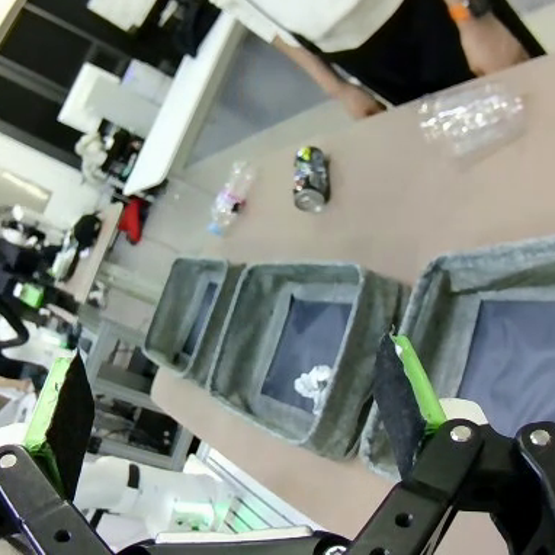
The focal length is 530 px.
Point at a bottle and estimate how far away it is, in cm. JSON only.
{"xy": [233, 198], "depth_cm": 115.4}
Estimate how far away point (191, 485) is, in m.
1.01
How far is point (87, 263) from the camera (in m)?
2.52
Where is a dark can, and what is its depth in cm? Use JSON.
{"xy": [313, 183], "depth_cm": 85.7}
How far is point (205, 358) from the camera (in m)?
0.86
